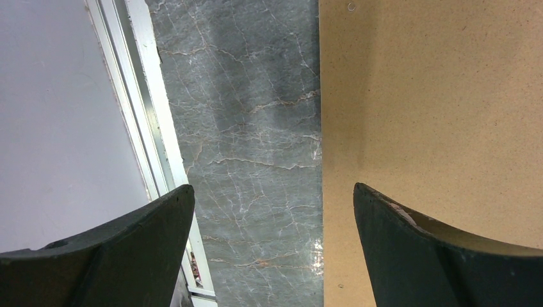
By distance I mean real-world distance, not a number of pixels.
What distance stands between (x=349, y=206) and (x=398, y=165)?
4.1 centimetres

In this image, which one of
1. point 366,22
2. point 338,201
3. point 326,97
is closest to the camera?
point 366,22

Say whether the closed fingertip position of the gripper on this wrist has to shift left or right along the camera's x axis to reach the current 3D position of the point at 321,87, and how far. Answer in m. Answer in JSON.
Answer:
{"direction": "right", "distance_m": 0.026}

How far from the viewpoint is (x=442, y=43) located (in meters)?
0.12

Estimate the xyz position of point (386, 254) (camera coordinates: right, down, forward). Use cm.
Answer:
(4.1, 3.7, 10.3)

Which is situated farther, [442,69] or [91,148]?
[91,148]

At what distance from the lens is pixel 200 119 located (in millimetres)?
178

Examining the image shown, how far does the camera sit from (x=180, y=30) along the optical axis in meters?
0.15

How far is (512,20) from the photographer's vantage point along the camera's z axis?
0.375 ft

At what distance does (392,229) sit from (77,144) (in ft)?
0.75

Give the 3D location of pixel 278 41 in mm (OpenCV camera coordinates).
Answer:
(1, -58, 143)

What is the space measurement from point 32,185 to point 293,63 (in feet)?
0.62

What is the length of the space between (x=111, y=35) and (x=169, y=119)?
8.4 centimetres

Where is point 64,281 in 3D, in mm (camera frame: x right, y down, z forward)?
(-44, 27, 58)

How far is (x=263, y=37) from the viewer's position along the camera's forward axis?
14.3 cm

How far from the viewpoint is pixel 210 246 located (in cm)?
23.8

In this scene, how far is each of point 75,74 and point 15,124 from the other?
56mm

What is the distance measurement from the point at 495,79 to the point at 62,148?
0.884ft

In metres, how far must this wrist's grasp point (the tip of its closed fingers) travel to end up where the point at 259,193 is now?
0.05

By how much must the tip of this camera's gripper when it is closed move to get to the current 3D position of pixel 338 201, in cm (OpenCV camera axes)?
(4.3, 1.2, 3.1)

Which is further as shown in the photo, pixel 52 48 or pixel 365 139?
pixel 52 48

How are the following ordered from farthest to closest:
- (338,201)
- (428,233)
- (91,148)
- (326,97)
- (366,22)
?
(91,148), (338,201), (326,97), (366,22), (428,233)

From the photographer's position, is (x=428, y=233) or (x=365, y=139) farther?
(x=365, y=139)

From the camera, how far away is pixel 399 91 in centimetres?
13.8

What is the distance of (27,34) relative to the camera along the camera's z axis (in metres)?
0.17

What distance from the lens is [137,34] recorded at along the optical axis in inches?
6.94

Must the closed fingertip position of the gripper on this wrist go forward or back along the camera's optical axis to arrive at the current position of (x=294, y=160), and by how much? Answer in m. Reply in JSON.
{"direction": "forward", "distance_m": 0.026}
